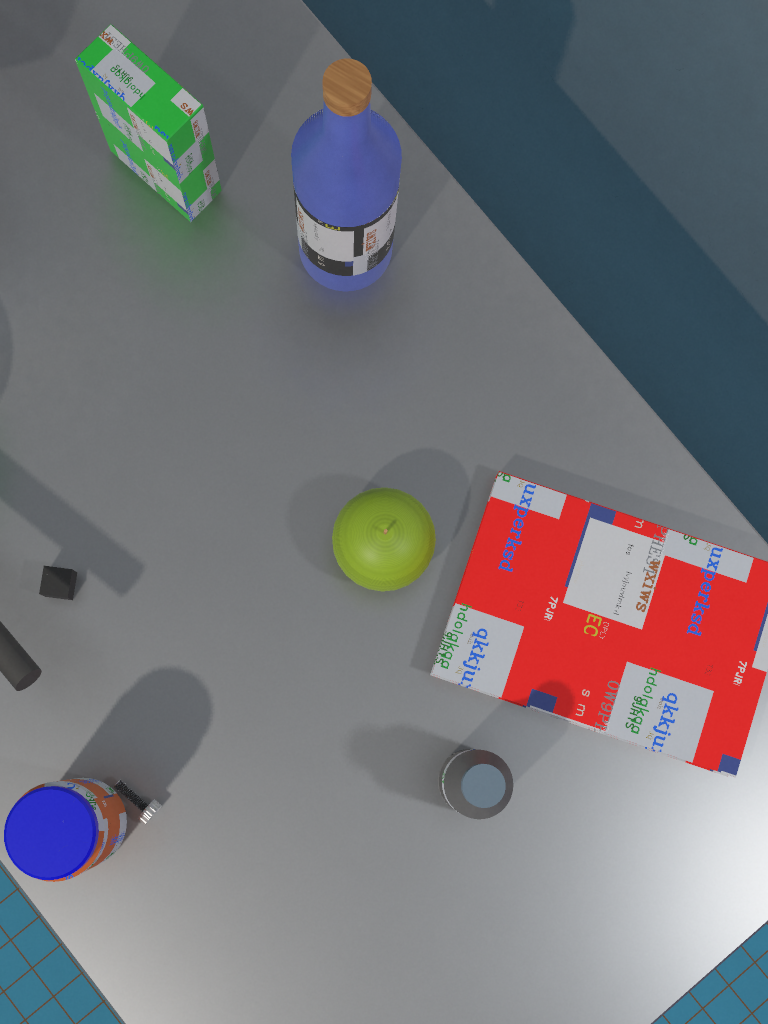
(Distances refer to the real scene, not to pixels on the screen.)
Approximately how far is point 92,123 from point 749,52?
523mm

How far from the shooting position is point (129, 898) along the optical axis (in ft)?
3.62

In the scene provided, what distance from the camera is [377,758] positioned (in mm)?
1126

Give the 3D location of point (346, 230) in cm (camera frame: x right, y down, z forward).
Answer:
(-2.7, -20.0, 104.0)

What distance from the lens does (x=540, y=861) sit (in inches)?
43.99

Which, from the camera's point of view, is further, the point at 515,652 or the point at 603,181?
the point at 603,181

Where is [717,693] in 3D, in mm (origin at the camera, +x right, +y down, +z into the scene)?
(254, 138, 1116)

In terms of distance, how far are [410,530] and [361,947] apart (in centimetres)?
31.8

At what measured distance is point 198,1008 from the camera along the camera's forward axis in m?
1.09

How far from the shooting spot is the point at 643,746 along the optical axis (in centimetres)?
113.2

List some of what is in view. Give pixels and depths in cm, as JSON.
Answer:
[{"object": "bolt", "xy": [139, 802], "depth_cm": 110.3}, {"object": "cube", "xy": [58, 582], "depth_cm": 111.7}]

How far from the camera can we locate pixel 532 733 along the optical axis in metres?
1.13

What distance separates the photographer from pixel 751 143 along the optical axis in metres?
1.18

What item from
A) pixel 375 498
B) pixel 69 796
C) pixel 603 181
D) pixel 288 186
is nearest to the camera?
pixel 69 796

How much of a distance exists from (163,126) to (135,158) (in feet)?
0.42

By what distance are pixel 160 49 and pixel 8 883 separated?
1.01 meters

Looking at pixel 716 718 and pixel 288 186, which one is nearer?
pixel 716 718

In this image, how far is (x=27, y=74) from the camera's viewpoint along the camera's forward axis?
1.20 meters
